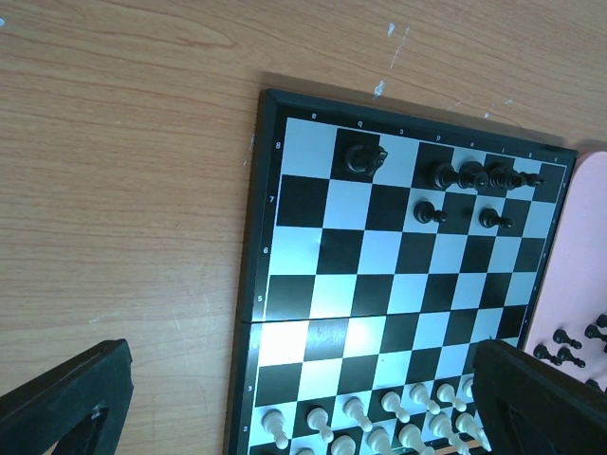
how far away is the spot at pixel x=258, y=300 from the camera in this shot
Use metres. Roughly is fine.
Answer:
0.23
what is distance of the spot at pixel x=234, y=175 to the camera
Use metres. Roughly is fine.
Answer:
0.23
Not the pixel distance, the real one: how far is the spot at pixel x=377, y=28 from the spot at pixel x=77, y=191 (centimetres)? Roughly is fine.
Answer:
21
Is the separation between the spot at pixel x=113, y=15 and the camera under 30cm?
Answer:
Yes
